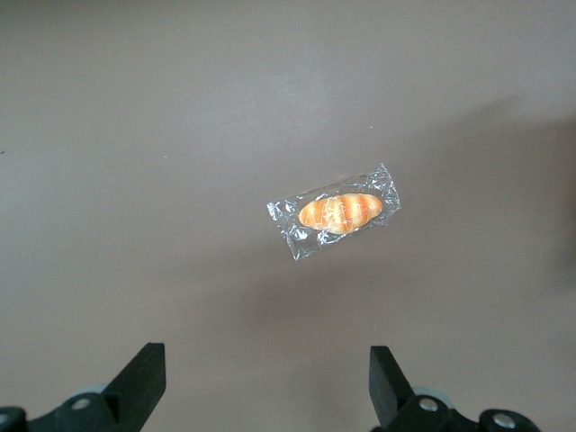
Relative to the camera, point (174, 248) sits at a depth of 58.1cm.
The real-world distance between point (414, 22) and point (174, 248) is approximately 52.2cm.
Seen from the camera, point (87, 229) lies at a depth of 57.4cm.
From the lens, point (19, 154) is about 55.4cm away.
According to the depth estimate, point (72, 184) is 56.3cm from the camera.
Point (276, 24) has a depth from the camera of 52.9cm.
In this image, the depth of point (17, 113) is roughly 54.4cm.
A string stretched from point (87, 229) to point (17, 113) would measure 20.7cm.
